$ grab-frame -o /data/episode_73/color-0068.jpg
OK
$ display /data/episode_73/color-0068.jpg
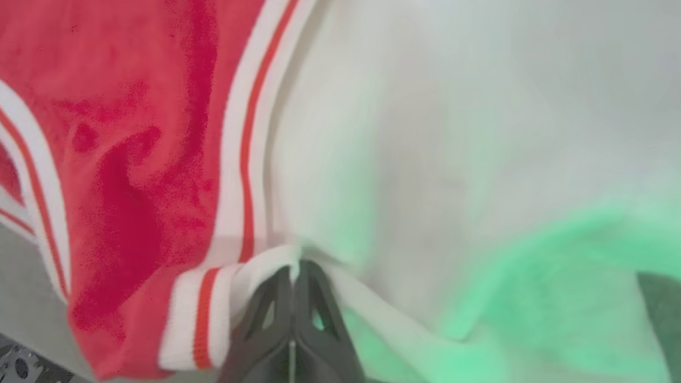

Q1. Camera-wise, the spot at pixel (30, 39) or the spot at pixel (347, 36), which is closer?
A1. the spot at pixel (347, 36)

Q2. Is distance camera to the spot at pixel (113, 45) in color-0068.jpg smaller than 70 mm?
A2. nope

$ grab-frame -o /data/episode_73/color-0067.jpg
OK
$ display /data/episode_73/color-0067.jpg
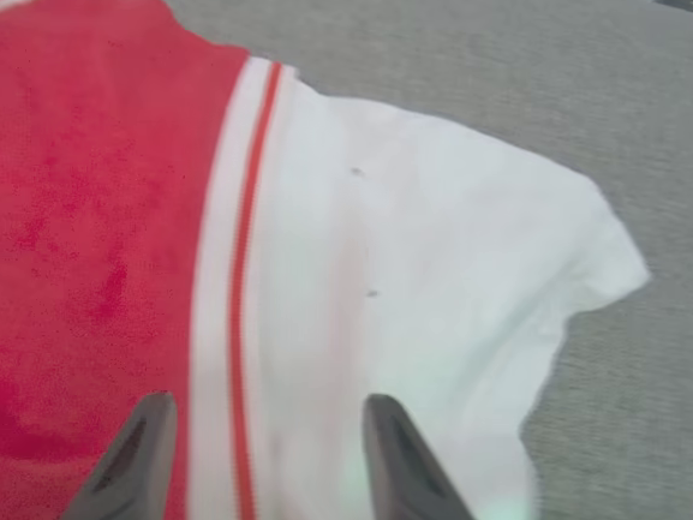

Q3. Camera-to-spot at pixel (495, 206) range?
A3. approx. 204 mm

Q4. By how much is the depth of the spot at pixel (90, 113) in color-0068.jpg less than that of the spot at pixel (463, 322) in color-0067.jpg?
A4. 52 mm

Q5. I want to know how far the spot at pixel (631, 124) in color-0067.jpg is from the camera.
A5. approx. 262 mm

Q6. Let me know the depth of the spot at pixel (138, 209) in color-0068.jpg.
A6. approx. 125 mm

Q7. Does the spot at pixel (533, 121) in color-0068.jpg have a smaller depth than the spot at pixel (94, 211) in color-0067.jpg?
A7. yep

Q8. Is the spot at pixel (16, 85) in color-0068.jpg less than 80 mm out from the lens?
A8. nope

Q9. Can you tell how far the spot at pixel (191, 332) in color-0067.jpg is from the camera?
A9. approx. 166 mm

